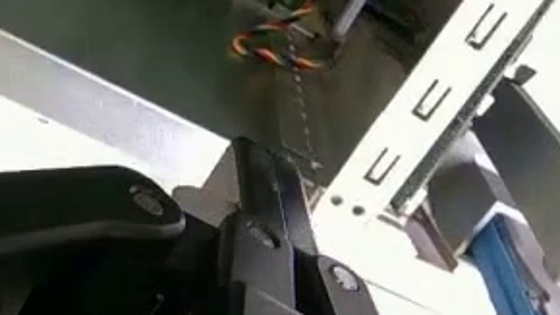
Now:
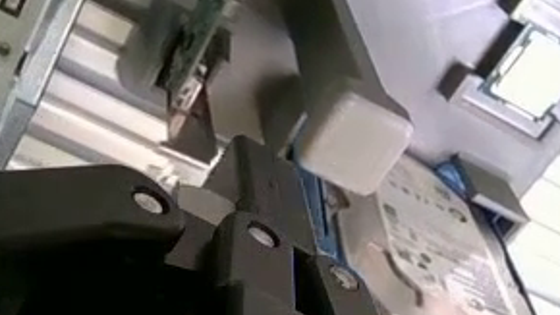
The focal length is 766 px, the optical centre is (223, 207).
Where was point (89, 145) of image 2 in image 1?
hidden
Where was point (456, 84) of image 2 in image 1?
out of view
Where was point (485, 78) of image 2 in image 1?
out of view
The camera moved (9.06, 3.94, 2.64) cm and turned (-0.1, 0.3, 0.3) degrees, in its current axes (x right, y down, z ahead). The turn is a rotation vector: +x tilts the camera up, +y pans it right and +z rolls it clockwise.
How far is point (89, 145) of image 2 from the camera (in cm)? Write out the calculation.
Same point in image 1: hidden, so can't triangulate
Estimated depth ≈ 39.3 cm
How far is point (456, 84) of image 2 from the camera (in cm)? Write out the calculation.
Same point in image 1: out of view, so can't triangulate
Estimated depth ≈ 35.6 cm
